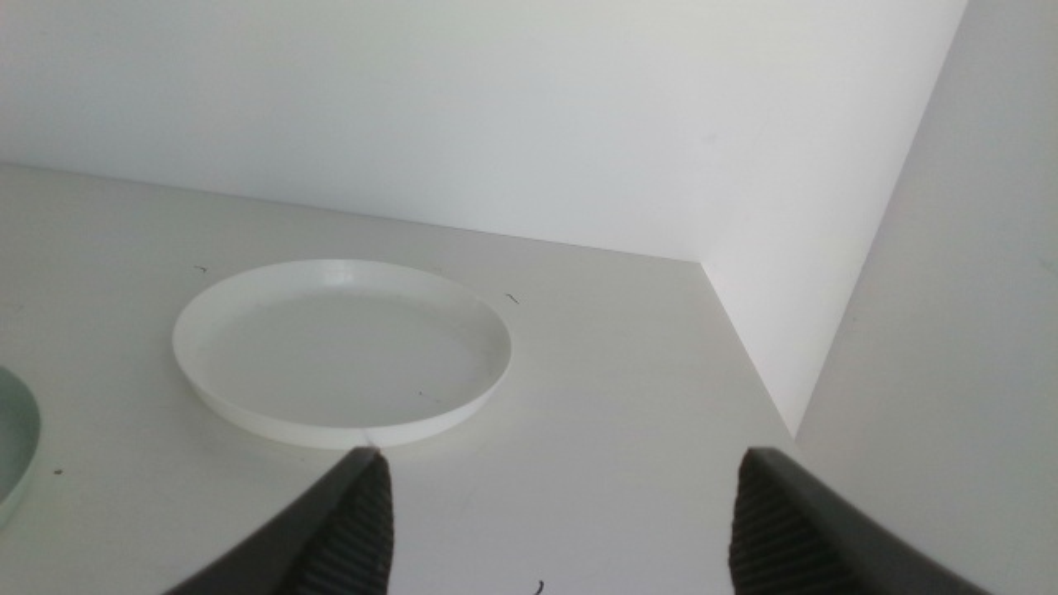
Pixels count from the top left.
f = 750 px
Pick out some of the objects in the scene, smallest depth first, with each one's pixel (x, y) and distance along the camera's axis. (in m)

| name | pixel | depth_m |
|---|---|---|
| light green bowl | [20, 420] | 0.336 |
| white round tray | [336, 354] | 0.443 |

